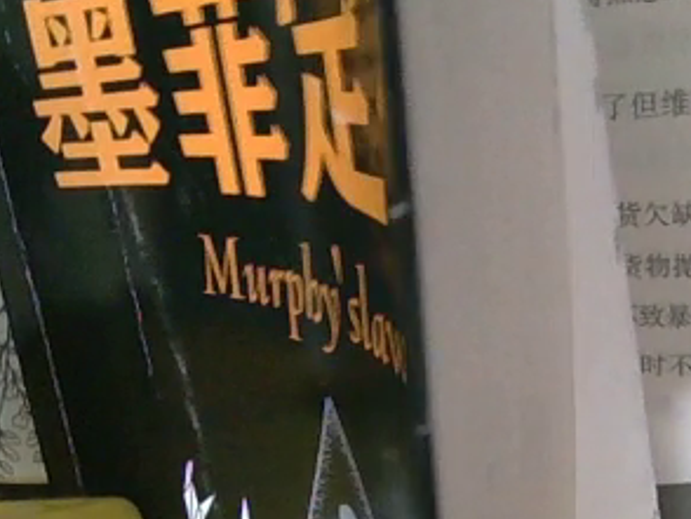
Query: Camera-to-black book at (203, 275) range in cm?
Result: approx. 14.0 centimetres
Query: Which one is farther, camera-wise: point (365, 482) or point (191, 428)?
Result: point (191, 428)
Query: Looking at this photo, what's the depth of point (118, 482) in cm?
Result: approx. 16.8 centimetres
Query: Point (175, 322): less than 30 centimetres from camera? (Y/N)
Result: Y
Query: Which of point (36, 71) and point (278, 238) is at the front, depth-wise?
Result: point (278, 238)
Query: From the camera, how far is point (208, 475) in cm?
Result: approx. 15.1 centimetres
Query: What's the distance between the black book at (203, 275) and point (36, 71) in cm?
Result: approx. 4.3 centimetres
